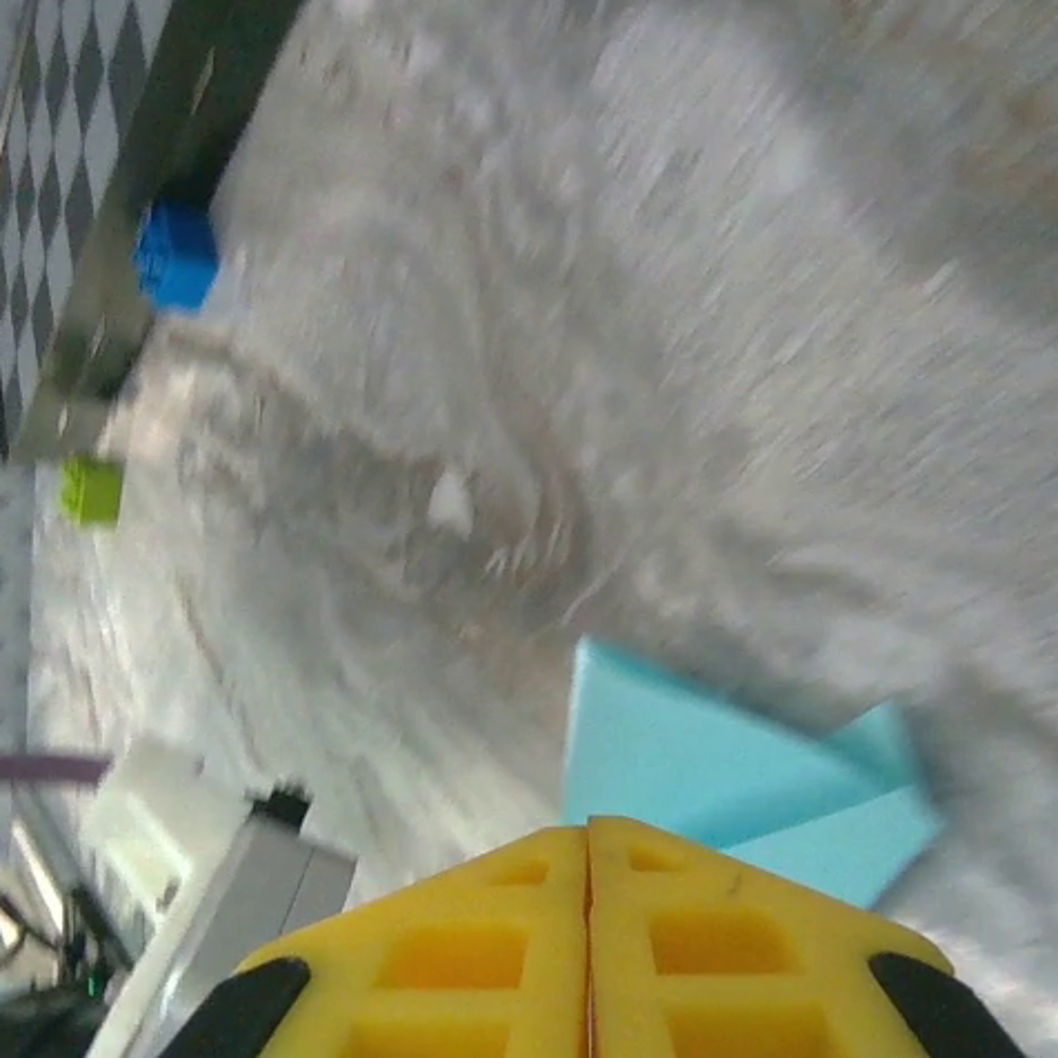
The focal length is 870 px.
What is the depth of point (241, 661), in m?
0.358
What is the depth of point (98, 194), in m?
0.361
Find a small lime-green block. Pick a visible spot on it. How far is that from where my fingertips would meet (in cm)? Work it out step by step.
Where the fingertips would meet: pixel (590, 863), depth ≈ 9.3 cm
Small lime-green block: pixel (92, 494), depth ≈ 46.8 cm
Ahead = object depth - fingertip depth = 46.8 - 9.3 = 37.5 cm
Right of the fingertips ≈ -26.6 cm
Down from the fingertips ≈ -5.7 cm
Total distance = √(ahead² + right² + down²) = √(37.5² + (-26.6)² + (-5.7)²) = 46.3 cm
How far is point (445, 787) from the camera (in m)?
0.250
